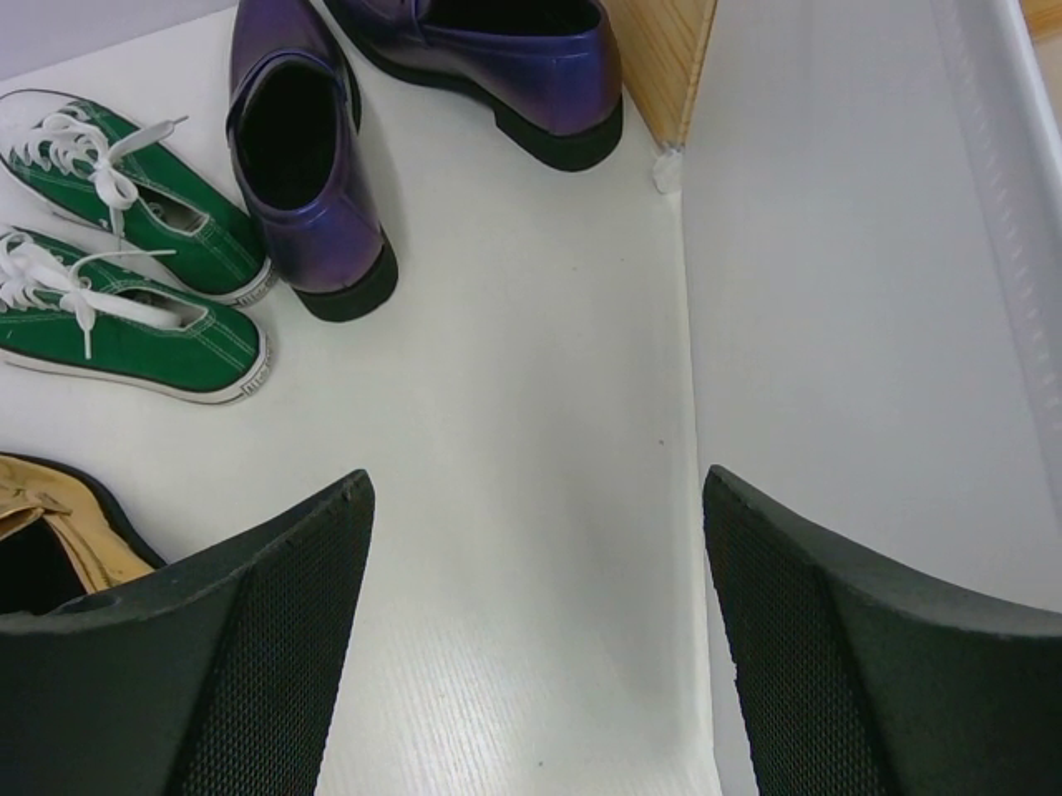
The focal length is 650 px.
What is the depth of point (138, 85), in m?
0.53
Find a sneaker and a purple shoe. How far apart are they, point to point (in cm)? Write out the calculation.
Sneaker: pixel (78, 315), depth ≈ 38.1 cm
Purple shoe: pixel (296, 100), depth ≈ 41.9 cm
Offset across the image ≈ 18.5 cm
Depth offset = 41.9 - 38.1 = 3.8 cm
Straight-line distance = sqrt(offset across the image^2 + depth offset^2) = sqrt(18.5^2 + 3.8^2) = 18.9 cm
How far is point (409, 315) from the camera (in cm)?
45.4
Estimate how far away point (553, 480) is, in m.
0.41
